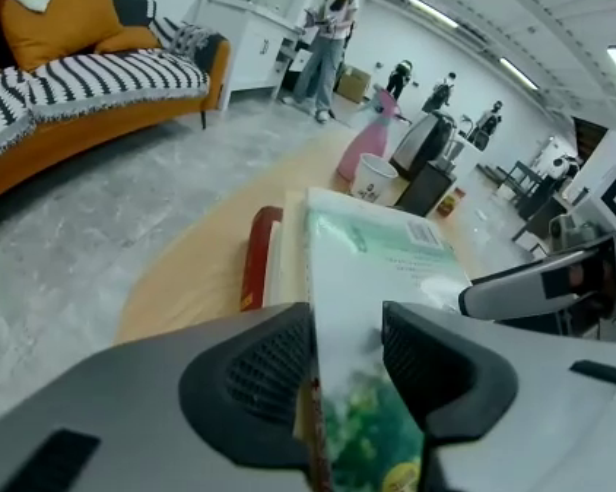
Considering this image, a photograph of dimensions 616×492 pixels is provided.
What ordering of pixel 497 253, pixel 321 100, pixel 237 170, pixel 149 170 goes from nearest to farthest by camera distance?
pixel 149 170 < pixel 237 170 < pixel 497 253 < pixel 321 100

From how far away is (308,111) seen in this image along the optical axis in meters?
2.373

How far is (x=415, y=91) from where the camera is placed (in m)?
4.169

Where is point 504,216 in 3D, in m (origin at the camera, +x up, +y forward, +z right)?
(0.320, 2.757, 3.172)

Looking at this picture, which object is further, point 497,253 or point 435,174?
point 497,253

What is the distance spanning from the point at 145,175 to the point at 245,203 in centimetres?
88.6

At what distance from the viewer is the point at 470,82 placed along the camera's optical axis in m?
3.478

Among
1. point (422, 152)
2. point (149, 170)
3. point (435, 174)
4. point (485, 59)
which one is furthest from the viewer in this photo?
point (485, 59)

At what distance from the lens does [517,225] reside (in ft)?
9.024

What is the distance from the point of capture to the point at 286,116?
78.93 inches

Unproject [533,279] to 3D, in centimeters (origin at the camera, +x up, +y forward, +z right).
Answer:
(-3.0, 10.0, 13.8)

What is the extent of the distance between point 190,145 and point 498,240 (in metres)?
3.030

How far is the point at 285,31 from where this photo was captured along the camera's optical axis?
144.9 cm

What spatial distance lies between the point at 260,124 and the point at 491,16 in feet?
16.354

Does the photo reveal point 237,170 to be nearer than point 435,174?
No

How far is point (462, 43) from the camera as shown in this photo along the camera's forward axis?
299.5 cm

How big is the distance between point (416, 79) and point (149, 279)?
6.216 meters

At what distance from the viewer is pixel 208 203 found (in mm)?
927

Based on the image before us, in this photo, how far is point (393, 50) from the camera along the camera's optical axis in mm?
3743

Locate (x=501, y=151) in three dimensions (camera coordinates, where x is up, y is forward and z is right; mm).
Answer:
(2226, 3984, 4936)

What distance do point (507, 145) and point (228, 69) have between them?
6364 mm

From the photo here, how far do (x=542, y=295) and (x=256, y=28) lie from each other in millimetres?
1989

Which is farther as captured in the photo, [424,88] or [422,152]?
[424,88]
